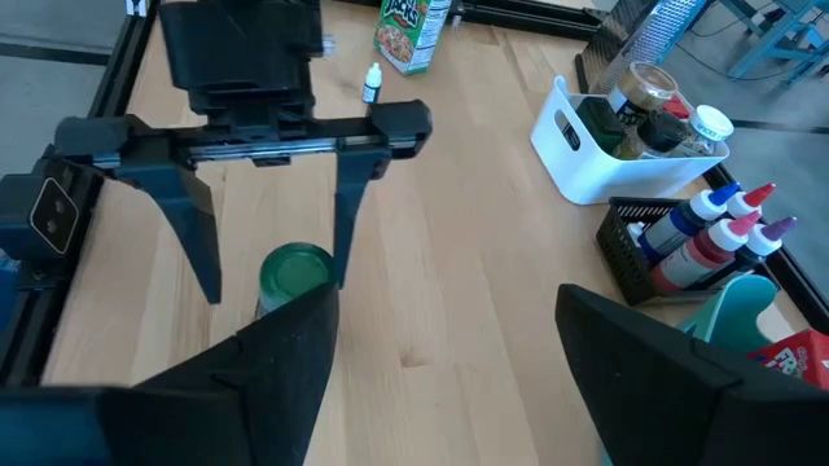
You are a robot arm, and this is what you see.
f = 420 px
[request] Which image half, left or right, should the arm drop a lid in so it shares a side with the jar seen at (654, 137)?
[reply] right
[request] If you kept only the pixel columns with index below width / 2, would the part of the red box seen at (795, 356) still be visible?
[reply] no
